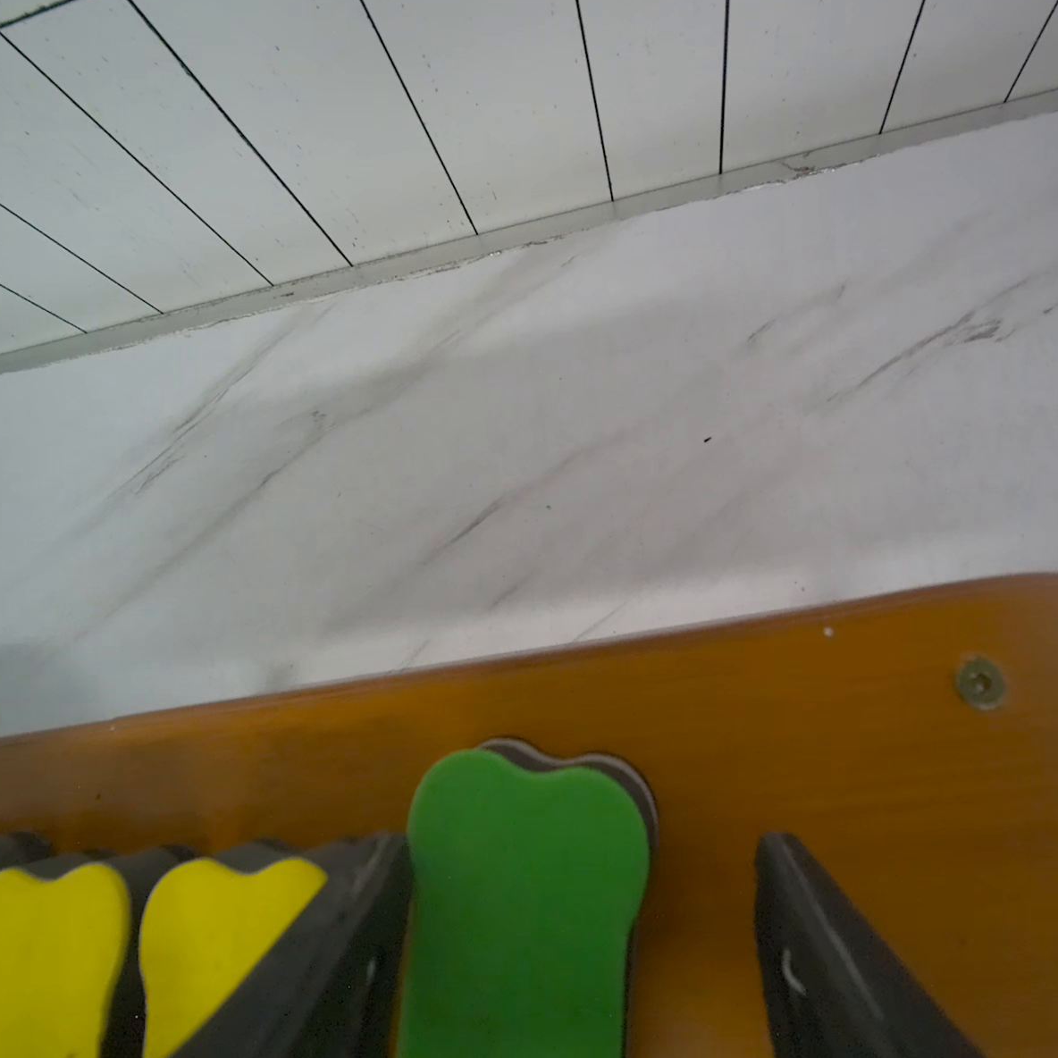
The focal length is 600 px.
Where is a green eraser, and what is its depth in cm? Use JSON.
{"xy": [527, 846], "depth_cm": 8.8}
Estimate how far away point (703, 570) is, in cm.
26.1
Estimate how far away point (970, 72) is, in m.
0.275
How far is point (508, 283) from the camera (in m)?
0.316
